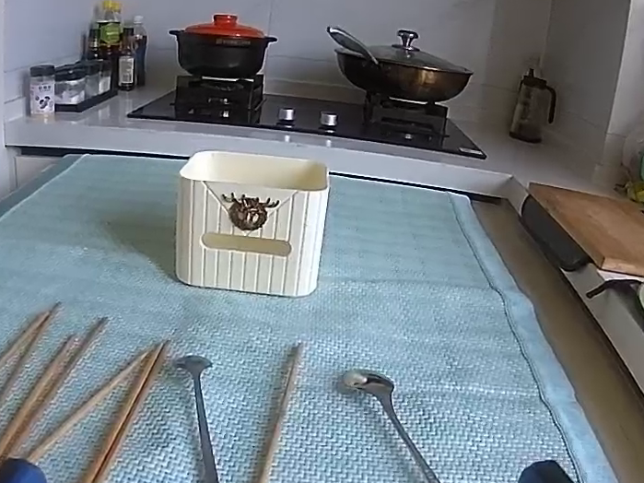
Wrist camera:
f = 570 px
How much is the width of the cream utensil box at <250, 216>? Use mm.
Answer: 157 mm.
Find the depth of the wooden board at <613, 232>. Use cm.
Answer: 71 cm.
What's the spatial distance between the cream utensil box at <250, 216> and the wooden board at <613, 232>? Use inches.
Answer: 21 in.
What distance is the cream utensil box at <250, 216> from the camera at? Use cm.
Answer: 59 cm.
